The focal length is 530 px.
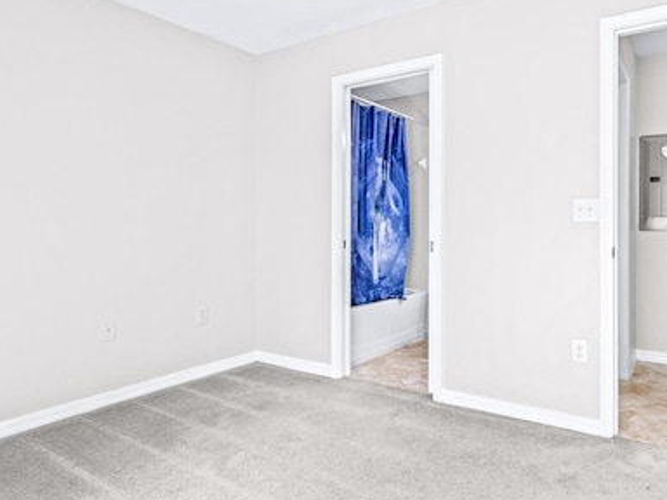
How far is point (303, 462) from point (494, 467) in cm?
82

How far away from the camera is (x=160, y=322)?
3.56 m

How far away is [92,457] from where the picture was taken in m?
2.55

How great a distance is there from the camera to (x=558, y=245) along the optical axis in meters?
2.62

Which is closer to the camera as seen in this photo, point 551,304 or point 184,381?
point 551,304

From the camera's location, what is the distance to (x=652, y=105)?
12.3 ft

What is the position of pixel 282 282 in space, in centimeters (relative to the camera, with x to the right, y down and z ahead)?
(-35, 23, 397)

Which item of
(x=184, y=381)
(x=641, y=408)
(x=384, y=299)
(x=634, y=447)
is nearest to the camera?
(x=634, y=447)

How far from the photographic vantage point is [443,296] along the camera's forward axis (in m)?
3.06

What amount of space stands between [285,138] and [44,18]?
156 centimetres

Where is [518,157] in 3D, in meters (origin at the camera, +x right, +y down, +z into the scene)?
(1.00, -0.50, 2.74)

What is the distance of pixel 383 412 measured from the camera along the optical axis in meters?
2.94

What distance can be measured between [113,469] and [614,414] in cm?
228

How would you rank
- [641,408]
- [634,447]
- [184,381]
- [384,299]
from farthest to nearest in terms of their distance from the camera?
1. [384,299]
2. [184,381]
3. [641,408]
4. [634,447]

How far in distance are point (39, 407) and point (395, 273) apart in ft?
9.01

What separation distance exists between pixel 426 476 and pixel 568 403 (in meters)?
0.93

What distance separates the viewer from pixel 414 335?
470cm

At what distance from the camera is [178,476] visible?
231 cm

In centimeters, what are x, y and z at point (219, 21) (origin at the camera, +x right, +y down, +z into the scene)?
(-71, -147, 345)

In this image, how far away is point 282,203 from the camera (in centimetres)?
395

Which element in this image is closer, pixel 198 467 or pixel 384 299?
pixel 198 467

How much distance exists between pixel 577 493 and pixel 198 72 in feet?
10.9

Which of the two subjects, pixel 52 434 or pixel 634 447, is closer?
pixel 634 447
